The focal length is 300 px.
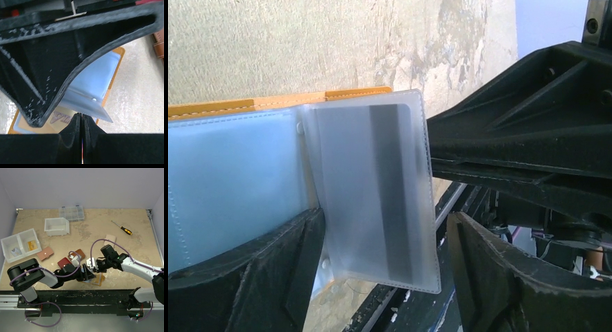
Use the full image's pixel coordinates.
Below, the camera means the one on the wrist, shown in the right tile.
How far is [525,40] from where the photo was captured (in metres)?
0.525

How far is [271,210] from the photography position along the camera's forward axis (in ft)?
0.411

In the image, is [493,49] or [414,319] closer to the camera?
[414,319]

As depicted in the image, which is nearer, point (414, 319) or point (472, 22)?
point (414, 319)

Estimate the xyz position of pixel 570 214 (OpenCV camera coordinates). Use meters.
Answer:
(0.065, 0.017, 0.106)

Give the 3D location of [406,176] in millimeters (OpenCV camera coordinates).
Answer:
(7, 4, 133)

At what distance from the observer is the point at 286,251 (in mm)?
101

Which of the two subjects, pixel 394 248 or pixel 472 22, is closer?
pixel 394 248

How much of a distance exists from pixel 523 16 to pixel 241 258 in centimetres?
58.1

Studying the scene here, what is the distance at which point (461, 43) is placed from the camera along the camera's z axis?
311 mm

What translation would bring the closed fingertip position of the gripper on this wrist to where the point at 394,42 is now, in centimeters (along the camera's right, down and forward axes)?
(0.6, -11.2, 6.2)

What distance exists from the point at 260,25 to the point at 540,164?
0.125 meters

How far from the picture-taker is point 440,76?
0.896 ft

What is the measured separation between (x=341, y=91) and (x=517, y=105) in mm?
96

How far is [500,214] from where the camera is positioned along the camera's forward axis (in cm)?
37.9

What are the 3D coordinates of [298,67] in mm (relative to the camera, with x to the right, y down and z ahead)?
(-44, -48, 145)

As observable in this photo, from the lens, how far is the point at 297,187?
13.6cm

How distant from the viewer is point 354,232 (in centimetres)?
14.5

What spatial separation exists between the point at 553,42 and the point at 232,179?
57.8cm

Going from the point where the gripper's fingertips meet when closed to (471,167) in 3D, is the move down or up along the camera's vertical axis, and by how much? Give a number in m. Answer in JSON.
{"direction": "up", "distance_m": 0.024}

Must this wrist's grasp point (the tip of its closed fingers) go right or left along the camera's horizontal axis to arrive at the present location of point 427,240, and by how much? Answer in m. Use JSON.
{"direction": "right", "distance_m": 0.019}

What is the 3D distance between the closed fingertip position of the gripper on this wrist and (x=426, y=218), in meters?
0.025

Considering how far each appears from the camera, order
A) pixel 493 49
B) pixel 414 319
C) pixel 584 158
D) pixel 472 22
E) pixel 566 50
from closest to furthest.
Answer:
1. pixel 584 158
2. pixel 566 50
3. pixel 414 319
4. pixel 472 22
5. pixel 493 49

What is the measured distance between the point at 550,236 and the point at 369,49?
0.293 m

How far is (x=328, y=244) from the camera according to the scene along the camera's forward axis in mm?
152

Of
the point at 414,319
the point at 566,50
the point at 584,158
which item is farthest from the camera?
the point at 414,319

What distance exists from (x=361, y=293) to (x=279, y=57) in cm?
14.7
